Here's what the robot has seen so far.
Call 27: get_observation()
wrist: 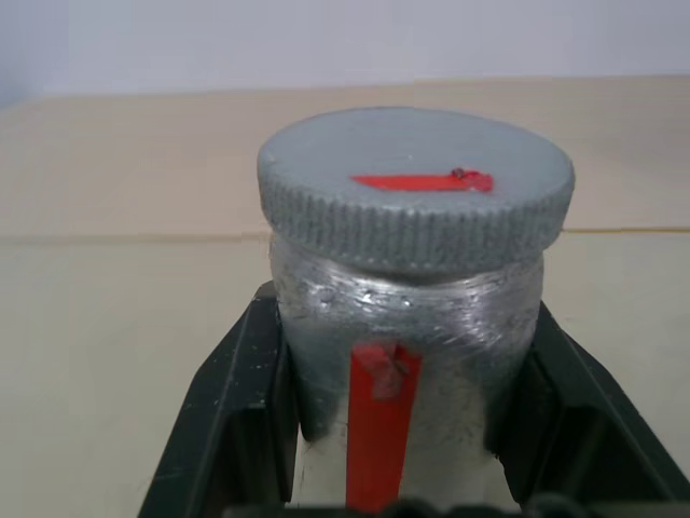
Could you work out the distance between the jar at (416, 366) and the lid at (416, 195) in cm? 2.3 centimeters
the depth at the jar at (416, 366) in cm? 5.8 centimeters
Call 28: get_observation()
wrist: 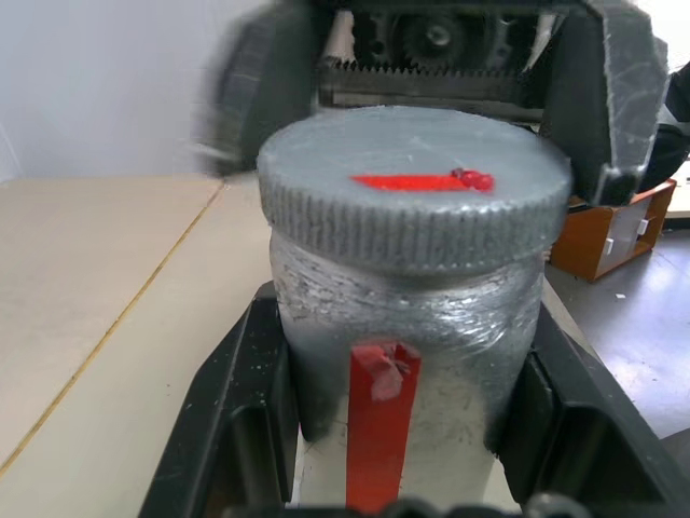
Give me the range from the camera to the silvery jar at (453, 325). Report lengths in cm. 5.6 centimeters
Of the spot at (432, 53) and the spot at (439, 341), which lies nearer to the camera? the spot at (439, 341)
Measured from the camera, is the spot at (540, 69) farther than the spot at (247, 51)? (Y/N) Y
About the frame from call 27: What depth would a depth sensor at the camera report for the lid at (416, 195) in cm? 5.3 centimeters
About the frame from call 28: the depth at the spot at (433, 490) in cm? 7.6 centimeters
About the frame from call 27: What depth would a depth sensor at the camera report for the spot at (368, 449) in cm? 6.5 centimeters
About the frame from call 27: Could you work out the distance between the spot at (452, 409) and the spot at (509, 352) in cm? 1.2 centimeters
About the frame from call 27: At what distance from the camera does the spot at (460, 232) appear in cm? 5.1 centimeters
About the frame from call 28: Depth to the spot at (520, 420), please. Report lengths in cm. 6.8 centimeters
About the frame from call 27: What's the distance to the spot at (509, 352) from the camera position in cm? 6.2 centimeters
